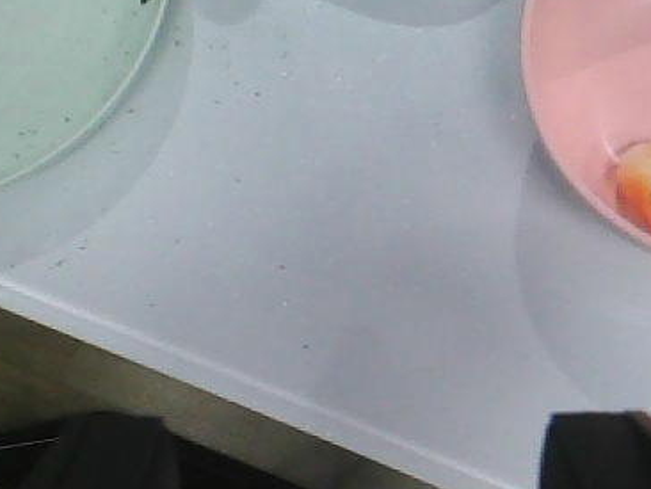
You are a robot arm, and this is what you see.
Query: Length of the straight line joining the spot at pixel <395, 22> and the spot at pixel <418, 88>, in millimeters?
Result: roughly 28 mm
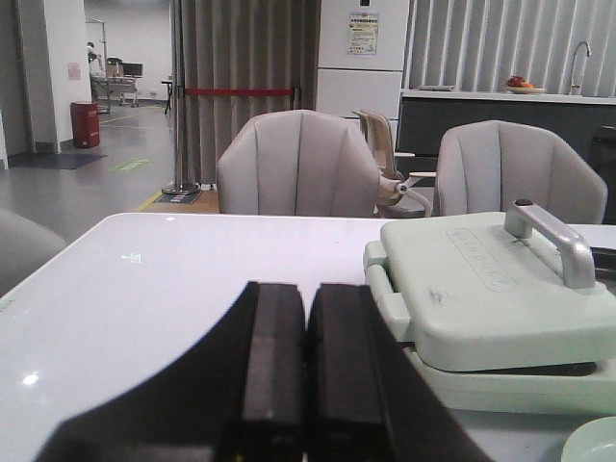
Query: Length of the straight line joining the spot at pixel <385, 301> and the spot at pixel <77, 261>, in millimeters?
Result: roughly 480 mm
